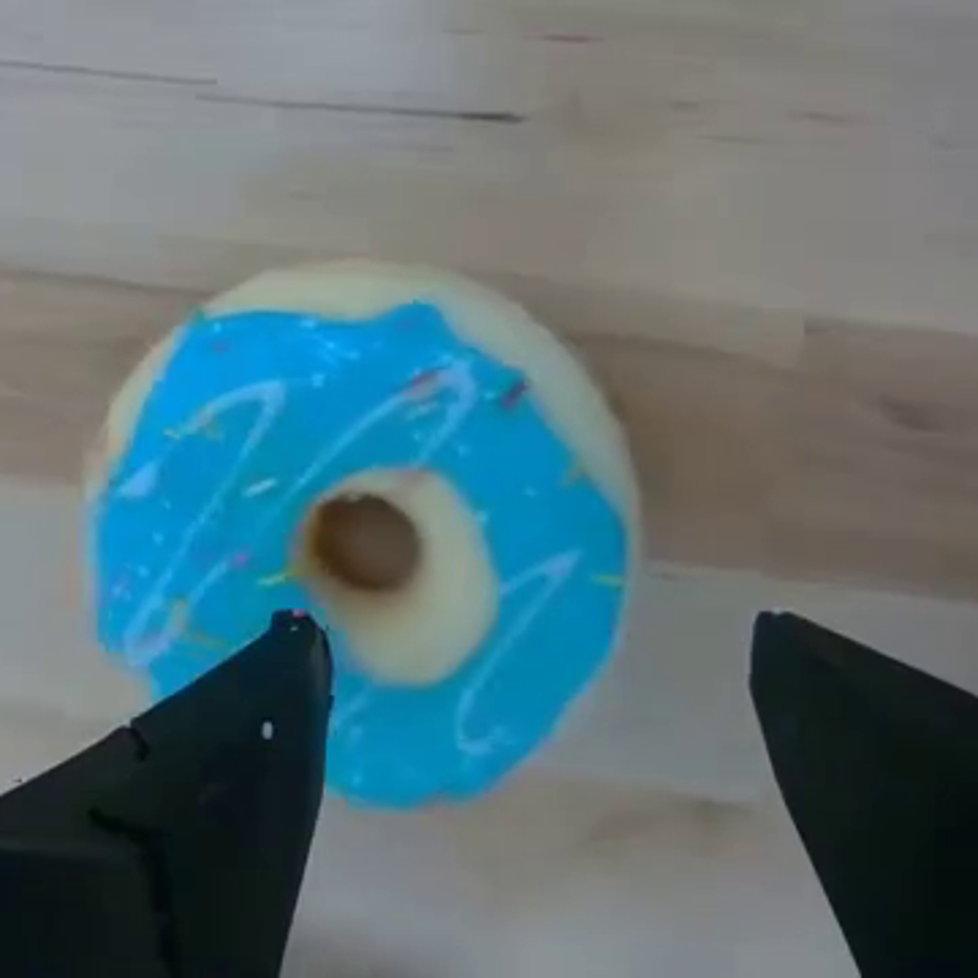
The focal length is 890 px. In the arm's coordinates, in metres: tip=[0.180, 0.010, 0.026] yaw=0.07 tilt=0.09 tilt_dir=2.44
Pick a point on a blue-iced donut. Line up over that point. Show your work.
Blue-iced donut: pixel (370, 566)
Where the gripper would land: (543, 602)
Gap right in the picture ≈ -0.026 m
Gap up in the picture ≈ 0.000 m
Picture right, in the arm's axes = (cos(yaw), sin(yaw)) = (cos(0.07), sin(0.07)) = (0.998, 0.070)
Picture up, in the arm's axes = (-sin(yaw), cos(yaw)) = (-0.070, 0.998)
Move = gap right × picture right + gap up × picture up = -0.026 × (0.998, 0.070) + 0.000 × (-0.070, 0.998) = (-0.026, -0.002) m
Goal = tip + move = (0.180, 0.010) + (-0.026, -0.002) = (0.154, 0.008) m
Distance to move = √((-0.026)² + (-0.002)²) = 0.026 m
Lined up before the move (within 0.02 m)? 0.026 ≥ 0.02, so no
